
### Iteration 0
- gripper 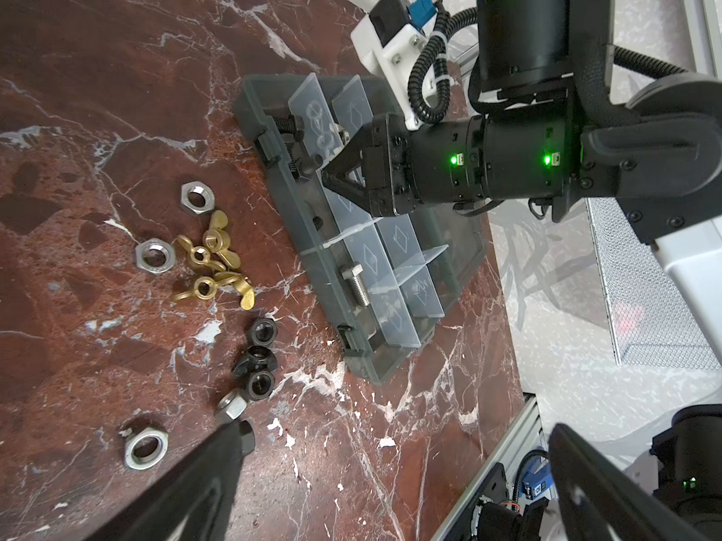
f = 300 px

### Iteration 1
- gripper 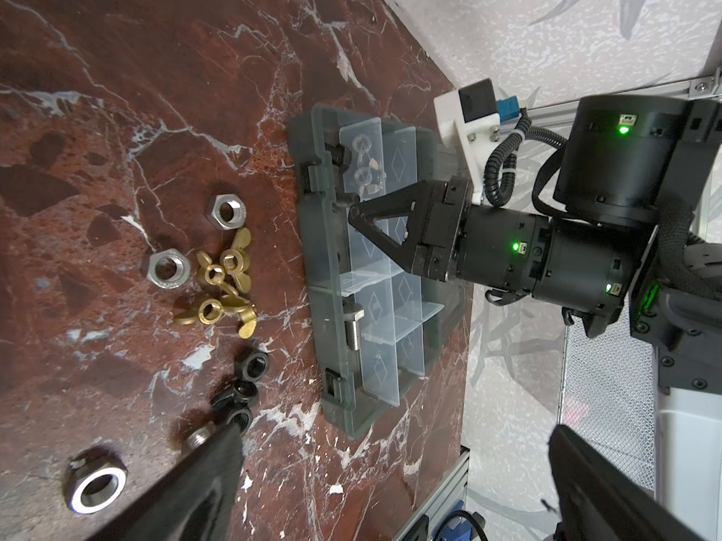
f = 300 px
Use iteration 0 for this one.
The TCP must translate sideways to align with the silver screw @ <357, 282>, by 4.3 centimeters to the left.
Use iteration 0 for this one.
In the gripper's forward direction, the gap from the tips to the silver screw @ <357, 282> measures 25.4 centimeters.
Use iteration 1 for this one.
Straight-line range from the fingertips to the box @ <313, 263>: 21.5 centimeters.
